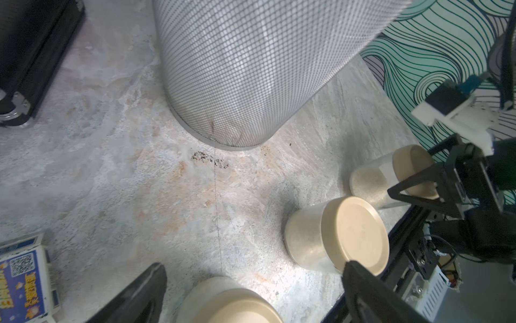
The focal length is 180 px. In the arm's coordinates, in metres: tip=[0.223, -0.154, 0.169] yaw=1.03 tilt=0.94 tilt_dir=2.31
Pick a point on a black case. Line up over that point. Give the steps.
Black case: pixel (40, 25)
Spot straight below the gripper: (208, 257)
Gap right in the picture: about -0.217 m
Gap up in the picture: about 0.227 m
Picture right, in the arm's axes = (cos(yaw), sin(yaw)) = (cos(1.03), sin(1.03)) = (0.515, 0.857)
Picture up, in the arm's axes = (-sin(yaw), cos(yaw)) = (-0.857, 0.515)
Move = gap right * picture right + gap up * picture up = -0.217 * (0.515, 0.857) + 0.227 * (-0.857, 0.515) = (-0.306, -0.069) m
New position = tip + move = (0.223, -0.154) + (-0.306, -0.069) = (-0.083, -0.223) m
Length of the move = sqrt((-0.306)^2 + (-0.069)^2) = 0.314 m
Lined up to begin with (within 0.02 m)? 0.314 >= 0.02, so no
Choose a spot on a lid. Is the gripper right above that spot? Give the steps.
Lid: pixel (353, 231)
Spot straight below the gripper: (208, 257)
Gap right in the picture: about 0.143 m
Gap up in the picture: about 0.025 m
Picture right, in the arm's axes = (cos(yaw), sin(yaw)) = (cos(1.03), sin(1.03)) = (0.515, 0.857)
Picture up, in the arm's axes = (-sin(yaw), cos(yaw)) = (-0.857, 0.515)
Move = gap right * picture right + gap up * picture up = 0.143 * (0.515, 0.857) + 0.025 * (-0.857, 0.515) = (0.052, 0.135) m
New position = tip + move = (0.223, -0.154) + (0.052, 0.135) = (0.275, -0.019) m
Length of the move = sqrt(0.052^2 + 0.135^2) = 0.145 m
Lined up (within 0.02 m)? 0.145 >= 0.02, so no
